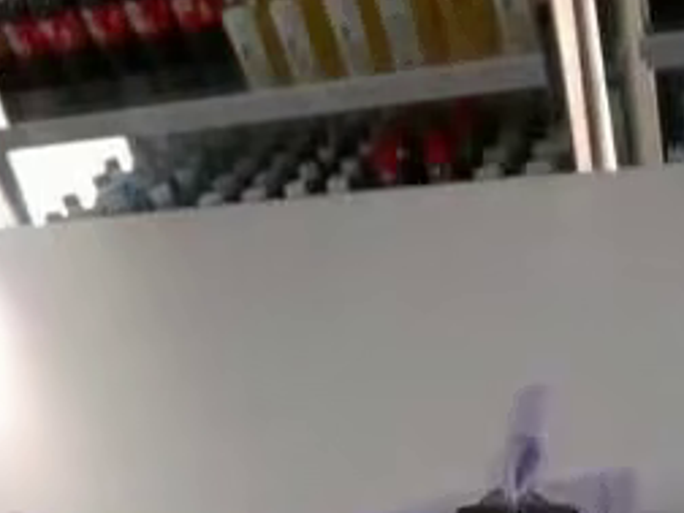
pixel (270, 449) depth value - 40.5 centimetres.
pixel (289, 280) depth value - 55.6 centimetres.
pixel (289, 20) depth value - 118.4 centimetres.
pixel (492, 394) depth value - 39.2 centimetres.
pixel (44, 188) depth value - 229.2 centimetres.
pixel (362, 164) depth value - 130.9 centimetres.
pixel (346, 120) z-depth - 145.2 centimetres.
